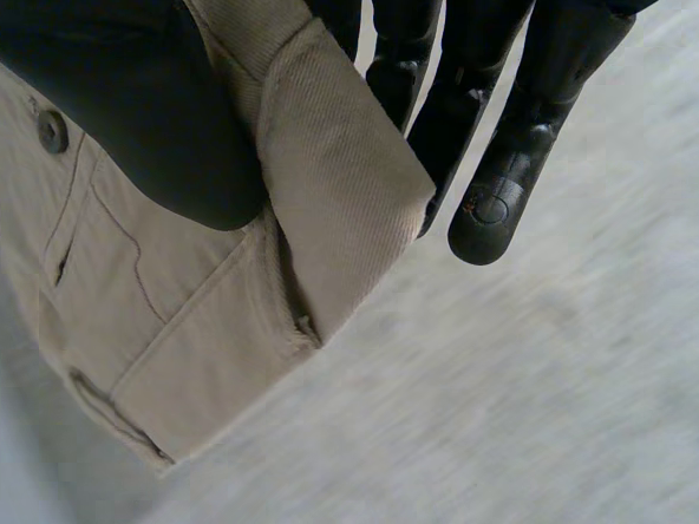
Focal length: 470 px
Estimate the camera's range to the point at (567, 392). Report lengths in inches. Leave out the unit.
19.8
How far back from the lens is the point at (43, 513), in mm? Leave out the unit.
472
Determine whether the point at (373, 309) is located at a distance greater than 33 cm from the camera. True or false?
True
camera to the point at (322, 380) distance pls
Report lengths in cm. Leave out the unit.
51.0
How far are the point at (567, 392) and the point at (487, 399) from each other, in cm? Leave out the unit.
8.6
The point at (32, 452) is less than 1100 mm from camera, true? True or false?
True
